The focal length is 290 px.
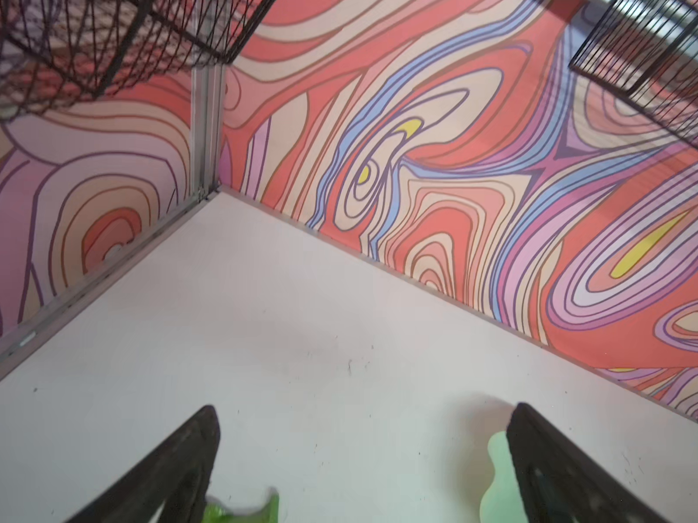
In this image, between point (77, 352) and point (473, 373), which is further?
point (473, 373)

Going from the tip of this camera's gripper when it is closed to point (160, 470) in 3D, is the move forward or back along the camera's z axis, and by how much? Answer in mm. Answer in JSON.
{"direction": "back", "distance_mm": 24}

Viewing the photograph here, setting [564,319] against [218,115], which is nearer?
[218,115]

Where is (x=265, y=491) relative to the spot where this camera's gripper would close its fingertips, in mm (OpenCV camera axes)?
(-83, 157, 193)

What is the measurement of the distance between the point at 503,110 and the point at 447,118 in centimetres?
7.7

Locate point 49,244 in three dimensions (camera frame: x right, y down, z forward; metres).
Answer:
(-0.334, -0.018, 0.341)

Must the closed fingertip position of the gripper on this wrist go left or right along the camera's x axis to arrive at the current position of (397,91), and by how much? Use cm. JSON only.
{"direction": "right", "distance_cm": 6.9}

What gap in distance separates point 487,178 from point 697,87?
25.3cm

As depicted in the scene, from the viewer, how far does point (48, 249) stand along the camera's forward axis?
34.3 centimetres

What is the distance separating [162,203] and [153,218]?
0.028 meters

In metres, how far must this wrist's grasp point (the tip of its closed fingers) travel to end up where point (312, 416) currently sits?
0.282

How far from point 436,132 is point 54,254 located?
51.6cm

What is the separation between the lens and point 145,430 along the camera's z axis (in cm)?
28.7

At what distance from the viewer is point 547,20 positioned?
1.133ft

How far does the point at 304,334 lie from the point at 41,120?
1.103ft

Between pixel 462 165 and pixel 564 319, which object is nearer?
pixel 462 165

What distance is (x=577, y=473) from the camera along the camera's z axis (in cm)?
6.5

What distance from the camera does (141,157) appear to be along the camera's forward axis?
0.413 m

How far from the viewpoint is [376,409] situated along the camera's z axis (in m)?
0.379

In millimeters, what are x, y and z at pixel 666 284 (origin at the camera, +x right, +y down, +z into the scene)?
(566, 38, 496)

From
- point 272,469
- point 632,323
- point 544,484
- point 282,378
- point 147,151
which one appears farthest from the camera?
point 632,323

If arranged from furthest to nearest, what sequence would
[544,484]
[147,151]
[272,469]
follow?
1. [147,151]
2. [272,469]
3. [544,484]

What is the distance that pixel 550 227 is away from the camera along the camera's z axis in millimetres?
488

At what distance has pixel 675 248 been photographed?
1.508 feet

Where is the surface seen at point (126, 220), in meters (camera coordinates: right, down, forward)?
(-0.322, -0.056, 0.438)

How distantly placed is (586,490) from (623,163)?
0.527 meters

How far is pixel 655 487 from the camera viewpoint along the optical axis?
457 millimetres
